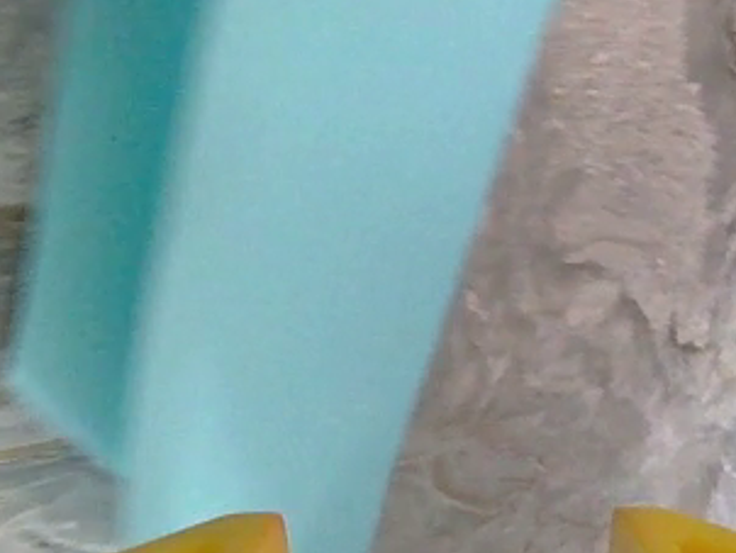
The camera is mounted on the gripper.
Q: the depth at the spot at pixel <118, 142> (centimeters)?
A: Maybe 13.0 cm.
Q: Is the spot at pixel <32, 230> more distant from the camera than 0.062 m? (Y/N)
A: Y
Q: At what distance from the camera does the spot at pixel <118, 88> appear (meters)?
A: Roughly 0.127 m.
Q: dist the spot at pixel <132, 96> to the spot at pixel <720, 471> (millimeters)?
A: Estimated: 367 mm.
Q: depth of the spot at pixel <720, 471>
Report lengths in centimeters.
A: I'd estimate 42.2 cm.
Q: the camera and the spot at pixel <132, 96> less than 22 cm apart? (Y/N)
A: Y
